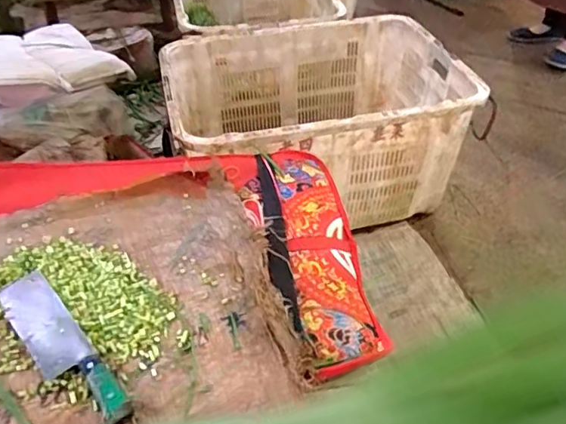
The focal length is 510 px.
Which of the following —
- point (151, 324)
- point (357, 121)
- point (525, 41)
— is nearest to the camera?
point (151, 324)

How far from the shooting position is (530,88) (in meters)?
1.84

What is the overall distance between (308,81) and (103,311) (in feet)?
3.34

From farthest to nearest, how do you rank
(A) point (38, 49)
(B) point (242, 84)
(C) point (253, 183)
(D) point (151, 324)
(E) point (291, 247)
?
(A) point (38, 49) > (B) point (242, 84) > (C) point (253, 183) > (E) point (291, 247) > (D) point (151, 324)

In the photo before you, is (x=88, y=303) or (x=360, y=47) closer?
(x=88, y=303)

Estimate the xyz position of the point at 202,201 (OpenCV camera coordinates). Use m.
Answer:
(-0.135, -0.018, 0.854)

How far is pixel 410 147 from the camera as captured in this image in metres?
1.15

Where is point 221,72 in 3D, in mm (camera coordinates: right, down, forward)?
(-174, -393, 1433)

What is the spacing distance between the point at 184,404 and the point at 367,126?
26.72 inches

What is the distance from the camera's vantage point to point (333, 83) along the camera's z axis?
4.981 ft

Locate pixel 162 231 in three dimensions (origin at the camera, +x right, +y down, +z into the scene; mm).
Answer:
(-191, 32, 810)

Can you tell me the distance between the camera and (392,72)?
1.50 meters

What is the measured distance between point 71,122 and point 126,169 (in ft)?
2.01

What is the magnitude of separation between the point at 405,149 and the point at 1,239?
81.4 cm

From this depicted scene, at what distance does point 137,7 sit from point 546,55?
1830mm

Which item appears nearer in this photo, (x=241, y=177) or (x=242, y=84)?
(x=241, y=177)

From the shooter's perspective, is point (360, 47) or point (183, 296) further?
point (360, 47)

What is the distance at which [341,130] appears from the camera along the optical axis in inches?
41.46

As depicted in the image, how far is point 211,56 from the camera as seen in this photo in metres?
1.32

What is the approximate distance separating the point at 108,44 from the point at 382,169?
4.163 feet

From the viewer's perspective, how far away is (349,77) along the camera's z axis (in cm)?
152.2

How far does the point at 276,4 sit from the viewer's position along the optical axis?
2.03 metres

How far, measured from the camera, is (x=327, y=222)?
2.800ft
